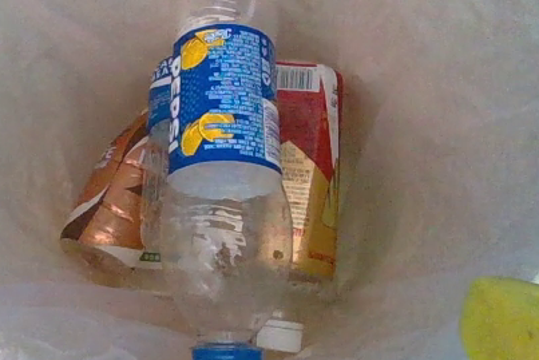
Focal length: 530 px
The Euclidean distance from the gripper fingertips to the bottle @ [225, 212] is 16 cm.
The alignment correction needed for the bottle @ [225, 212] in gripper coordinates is 1 cm to the right and 8 cm down.
